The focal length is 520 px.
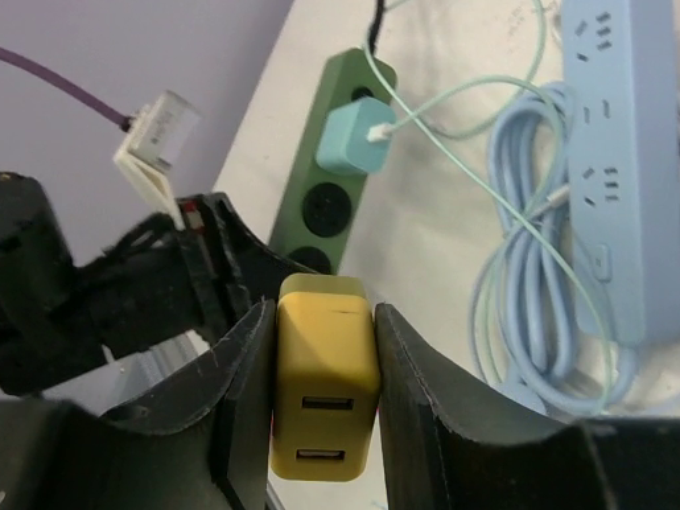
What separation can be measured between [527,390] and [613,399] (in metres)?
0.040

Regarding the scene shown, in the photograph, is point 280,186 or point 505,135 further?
point 280,186

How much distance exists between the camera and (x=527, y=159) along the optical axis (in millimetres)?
319

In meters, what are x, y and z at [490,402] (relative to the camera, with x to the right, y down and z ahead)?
(0.023, 0.022, 0.079)

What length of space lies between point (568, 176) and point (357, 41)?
28.1cm

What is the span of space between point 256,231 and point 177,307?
0.255 metres

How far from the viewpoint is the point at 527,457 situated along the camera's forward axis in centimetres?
4.5

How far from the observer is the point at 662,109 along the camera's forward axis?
0.227m

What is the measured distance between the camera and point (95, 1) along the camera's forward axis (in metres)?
0.506

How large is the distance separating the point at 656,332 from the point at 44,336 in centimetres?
28.8

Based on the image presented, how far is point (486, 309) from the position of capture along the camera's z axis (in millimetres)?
332

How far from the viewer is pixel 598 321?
0.826 feet

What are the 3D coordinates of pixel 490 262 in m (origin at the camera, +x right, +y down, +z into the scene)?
(0.097, 0.005, 0.336)

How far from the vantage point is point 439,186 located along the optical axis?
0.378 meters

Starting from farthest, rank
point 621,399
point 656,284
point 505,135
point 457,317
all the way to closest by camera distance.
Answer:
point 457,317, point 505,135, point 621,399, point 656,284

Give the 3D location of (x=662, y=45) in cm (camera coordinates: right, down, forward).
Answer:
(14.1, -9.1, 22.6)

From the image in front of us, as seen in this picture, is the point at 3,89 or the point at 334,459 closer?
the point at 334,459

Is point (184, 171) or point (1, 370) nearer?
point (1, 370)

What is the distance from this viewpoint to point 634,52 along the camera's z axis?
22.4cm

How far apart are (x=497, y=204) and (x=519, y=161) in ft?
0.101

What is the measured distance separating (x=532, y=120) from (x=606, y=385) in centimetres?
16.1

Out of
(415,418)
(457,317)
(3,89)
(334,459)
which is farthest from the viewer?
(3,89)

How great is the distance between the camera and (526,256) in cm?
29.0
